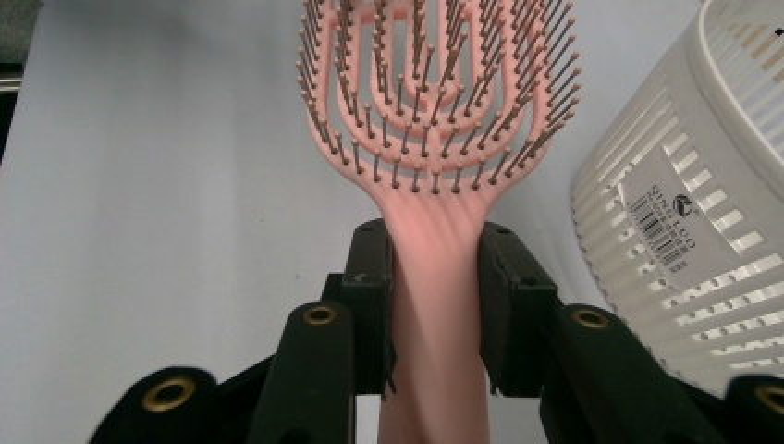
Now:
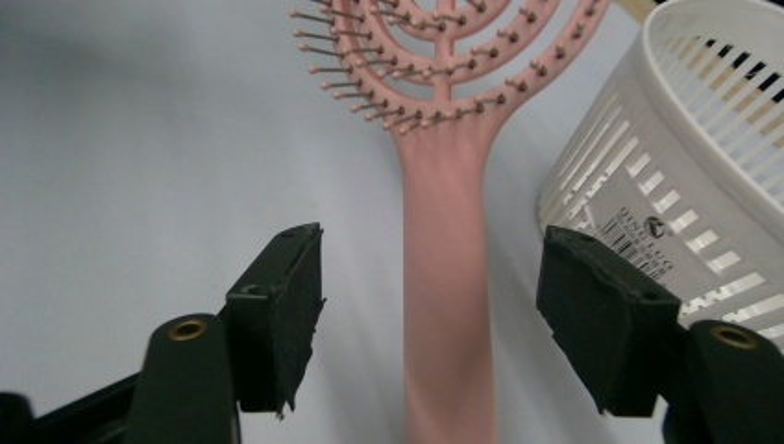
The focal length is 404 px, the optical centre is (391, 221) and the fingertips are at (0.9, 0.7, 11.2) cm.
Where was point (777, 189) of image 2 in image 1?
out of view
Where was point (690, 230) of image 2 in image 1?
[717, 209]
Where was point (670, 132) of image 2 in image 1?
[710, 111]
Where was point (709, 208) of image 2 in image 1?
[737, 187]
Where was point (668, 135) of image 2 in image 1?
[708, 114]
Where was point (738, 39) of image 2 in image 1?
out of view
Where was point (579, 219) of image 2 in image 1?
[611, 196]
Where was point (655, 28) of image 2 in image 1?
[714, 12]
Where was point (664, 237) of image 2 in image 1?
[691, 215]
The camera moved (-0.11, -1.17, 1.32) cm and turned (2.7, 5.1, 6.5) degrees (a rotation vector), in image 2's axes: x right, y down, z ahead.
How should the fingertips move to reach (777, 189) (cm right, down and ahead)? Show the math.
In image 1: out of view, so can't triangulate
Depth ≈ 19.0 cm
Right of the camera ≈ 18.4 cm
Down from the camera ≈ -1.5 cm
Offset = (right, down, depth) − fingertips = (18.4, -1.5, 19.0) − (0.9, 0.7, 11.2) = (17.5, -2.2, 7.8) cm
Between the fingers? no
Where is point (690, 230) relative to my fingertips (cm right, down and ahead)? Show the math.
In image 1: (717, 209)
Lens distortion: small
Without the rotation = (717, 209) rotated by (-2.7, -5.1, -6.5) degrees = (659, 196)
Parallax in y = 196 − 230 = -34 px
Pixels from centre = 196 − 221 = -25 px
Depth = (focal length × move down − pixels from centre × move ahead) ÷ parallax = (404 × (-1.17) − (-25) × 1.32) ÷ (-34) = (-472.68 − (-33)) ÷ (-34) = -439.68 ÷ (-34) = 12.9 cm
Right of the camera ≈ 9.7 cm
Down from the camera ≈ 0.3 cm
Offset = (right, down, depth) − fingertips = (9.7, 0.3, 12.9) − (0.9, 0.7, 11.2) = (8.8, -0.4, 1.7) cm
Between the fingers? no
